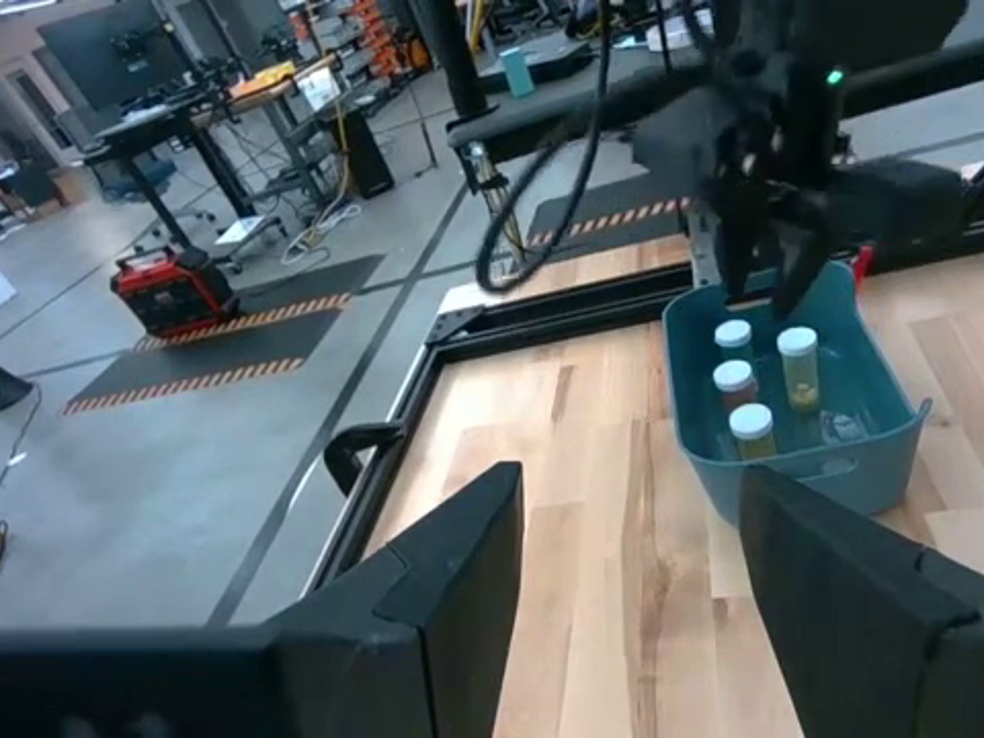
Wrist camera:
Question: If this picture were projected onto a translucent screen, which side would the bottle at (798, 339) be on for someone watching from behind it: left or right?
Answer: left

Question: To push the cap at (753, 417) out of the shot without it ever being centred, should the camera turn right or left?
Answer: left

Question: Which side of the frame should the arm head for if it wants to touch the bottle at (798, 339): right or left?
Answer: right

